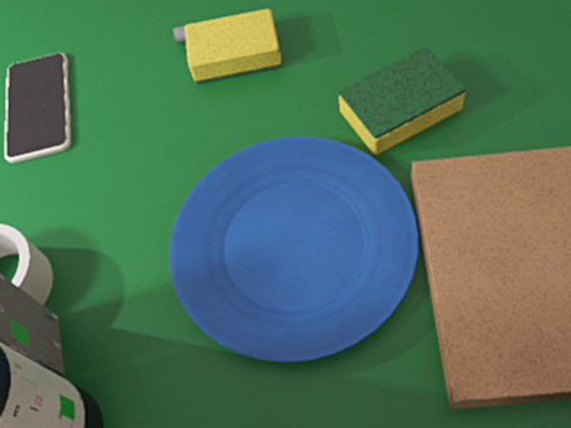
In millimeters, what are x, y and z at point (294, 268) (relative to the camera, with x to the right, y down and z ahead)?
(10, 52, 580)

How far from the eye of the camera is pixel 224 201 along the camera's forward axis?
619mm

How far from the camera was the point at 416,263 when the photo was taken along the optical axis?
570 millimetres

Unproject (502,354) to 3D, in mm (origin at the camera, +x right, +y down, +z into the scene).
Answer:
(177, 114, 489)

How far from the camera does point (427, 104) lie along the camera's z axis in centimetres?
61.5

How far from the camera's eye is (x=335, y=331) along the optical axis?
1.755ft

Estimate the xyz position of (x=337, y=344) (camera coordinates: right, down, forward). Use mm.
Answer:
(45, 113, 527)

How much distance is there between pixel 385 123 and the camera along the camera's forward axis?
2.003 ft

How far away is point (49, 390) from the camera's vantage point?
17.81 inches

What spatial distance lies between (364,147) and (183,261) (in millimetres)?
223

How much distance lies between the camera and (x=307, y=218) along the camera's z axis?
0.604 m

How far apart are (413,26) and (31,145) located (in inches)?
18.28

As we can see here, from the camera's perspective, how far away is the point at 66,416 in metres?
0.471

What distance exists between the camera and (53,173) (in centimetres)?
67.7
